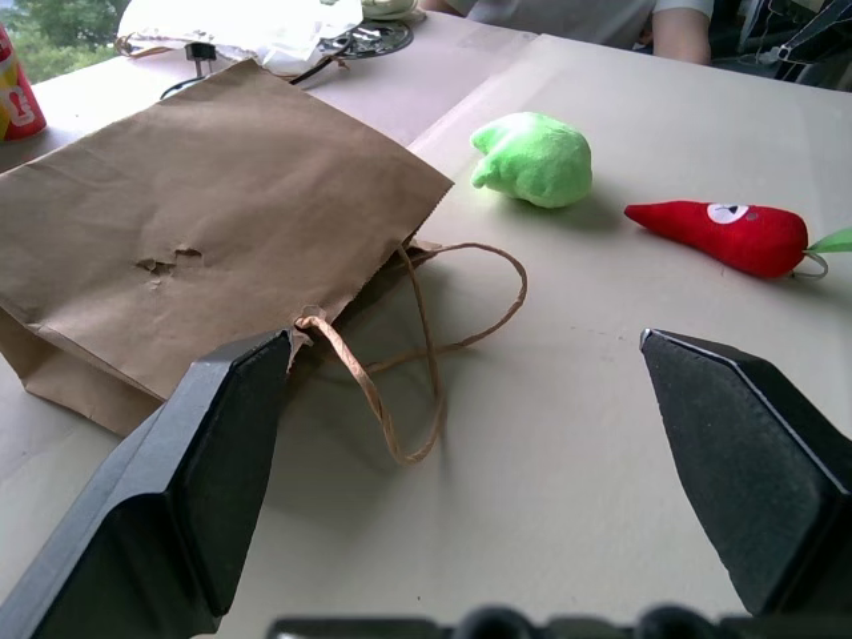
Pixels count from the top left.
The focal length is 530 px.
Operator: Is the width of the lime-green plush shorter than 10 cm? Reply YES or NO.
Robot: YES
Operator: To reach the lime-green plush, does the red chili plush toy need to go left or right, judging by the image?
Robot: left
